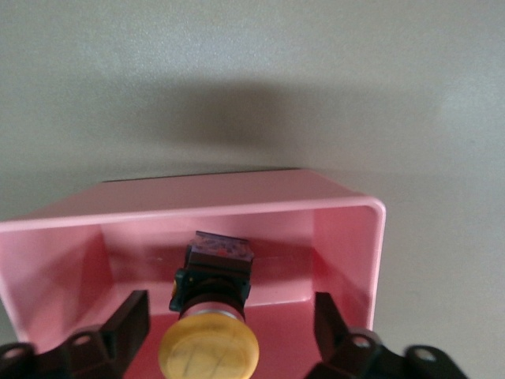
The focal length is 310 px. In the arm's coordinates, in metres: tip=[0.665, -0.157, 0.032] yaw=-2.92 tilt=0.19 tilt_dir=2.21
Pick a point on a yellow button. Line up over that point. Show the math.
Yellow button: pixel (209, 350)
Going straight down, the gripper lands at: (232, 268)
Error right in the picture ≈ -0.011 m
Error up in the picture ≈ 0.016 m (measured parallel to the ground, though from here the point appears below the landing spot)
Picture right, in the arm's axes = (cos(yaw), sin(yaw)) = (cos(-2.92), sin(-2.92)) = (-0.976, -0.220)
Picture up, in the arm's axes = (-sin(yaw), cos(yaw)) = (0.220, -0.976)
Move = error right · picture right + error up · picture up = -0.011 · (-0.976, -0.220) + 0.016 · (0.220, -0.976) = (0.014, -0.013) m
Goal = tip + move = (0.665, -0.157) + (0.014, -0.013) = (0.679, -0.170) m
Distance to move = √(0.014² + (-0.013)²) = 0.019 m
Lined up to begin with (within 0.02 m)? 0.019 < 0.02, so yes
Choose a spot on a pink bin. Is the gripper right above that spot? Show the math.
Pink bin: pixel (237, 204)
Going straight down, the gripper lands at: (232, 268)
Error right in the picture ≈ 0.002 m
Error up in the picture ≈ 0.067 m
Picture right, in the arm's axes = (cos(yaw), sin(yaw)) = (cos(-2.92), sin(-2.92)) = (-0.976, -0.220)
Picture up, in the arm's axes = (-sin(yaw), cos(yaw)) = (0.220, -0.976)
Move = error right · picture right + error up · picture up = 0.002 · (-0.976, -0.220) + 0.067 · (0.220, -0.976) = (0.013, -0.066) m
Goal = tip + move = (0.665, -0.157) + (0.013, -0.066) = (0.678, -0.223) m
Distance to move = √(0.013² + (-0.066)²) = 0.067 m
Lined up (within 0.02 m)? 0.067 ≥ 0.02, so no
